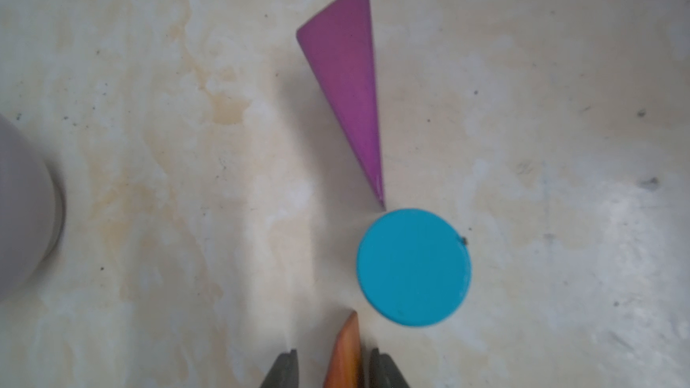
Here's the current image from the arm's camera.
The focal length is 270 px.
1. Relative to the claw's center line in the wrist camera, how far up or down is the blue cylinder at <413, 265>?
(A) 46 mm up
(B) 46 mm down
(A) 46 mm up
2. Is the purple wedge at <347, 74> less than 210 mm from the gripper's fingertips?
(A) Yes
(B) No
(A) Yes
3. Would you need to slide right to line up with the blue cylinder at <413, 265>?
(A) Yes
(B) No
(A) Yes
